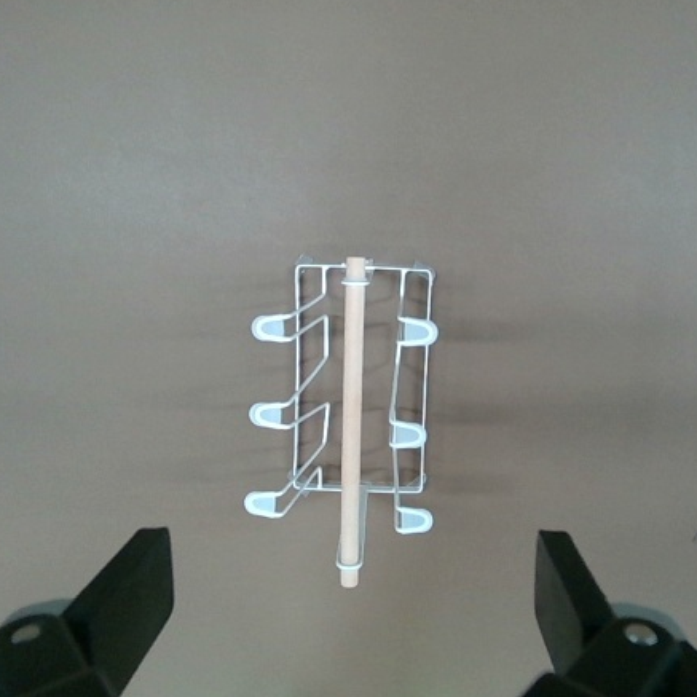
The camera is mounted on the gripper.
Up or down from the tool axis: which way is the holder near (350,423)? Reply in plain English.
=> For pointing at the holder near (350,423), the required vertical shift in the tool frame is down.
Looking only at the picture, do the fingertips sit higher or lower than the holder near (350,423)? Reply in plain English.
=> In the picture, the fingertips appear lower than the holder near (350,423).
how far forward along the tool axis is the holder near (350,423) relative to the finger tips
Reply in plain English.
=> The fingertips would draw level with the holder near (350,423) after a forward move of 0.287 meters.
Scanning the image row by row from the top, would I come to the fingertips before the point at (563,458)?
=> No.
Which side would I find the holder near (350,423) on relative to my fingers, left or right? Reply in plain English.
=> To line up with the holder near (350,423), the gripper must shift left.
